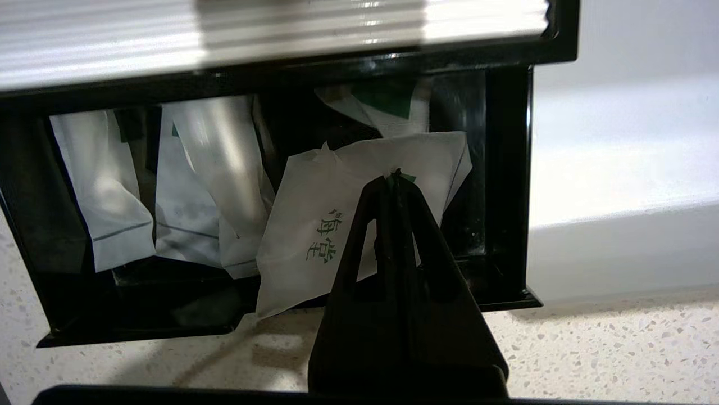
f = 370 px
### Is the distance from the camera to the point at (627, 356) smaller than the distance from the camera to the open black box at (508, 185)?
No

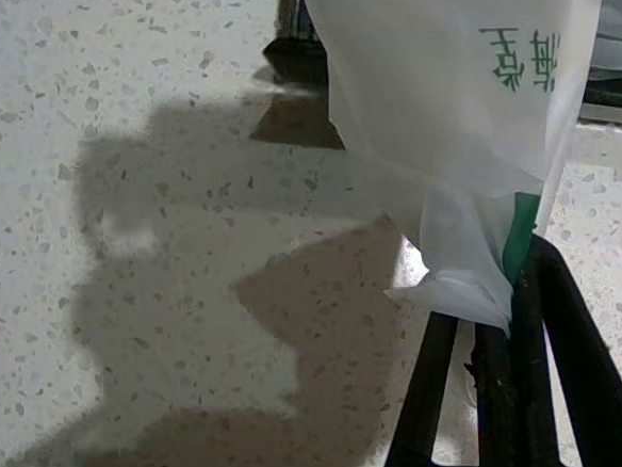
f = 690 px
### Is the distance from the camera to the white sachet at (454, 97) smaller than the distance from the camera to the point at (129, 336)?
Yes

